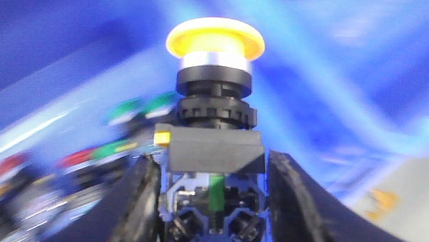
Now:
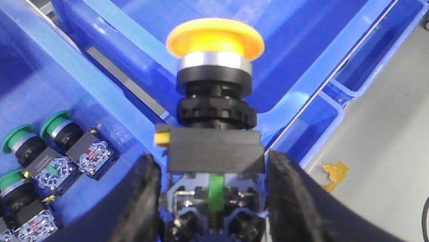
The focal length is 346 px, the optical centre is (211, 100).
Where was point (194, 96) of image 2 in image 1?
moved
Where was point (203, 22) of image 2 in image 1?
moved
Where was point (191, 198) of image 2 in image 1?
moved
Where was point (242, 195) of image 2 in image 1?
moved
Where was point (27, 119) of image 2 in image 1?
[129, 94]
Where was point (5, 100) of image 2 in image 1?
[111, 72]
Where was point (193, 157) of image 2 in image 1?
moved
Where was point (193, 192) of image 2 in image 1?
moved
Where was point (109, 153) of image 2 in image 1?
hidden
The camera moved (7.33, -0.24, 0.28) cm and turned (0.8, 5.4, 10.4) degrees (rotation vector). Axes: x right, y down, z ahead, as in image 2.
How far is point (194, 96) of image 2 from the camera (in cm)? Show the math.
Same point in image 1: it moved, so can't triangulate
Depth by eye ~ 12.2 cm
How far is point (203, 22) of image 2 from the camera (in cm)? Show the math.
Same point in image 1: it moved, so can't triangulate
Depth by eye ~ 12.3 cm
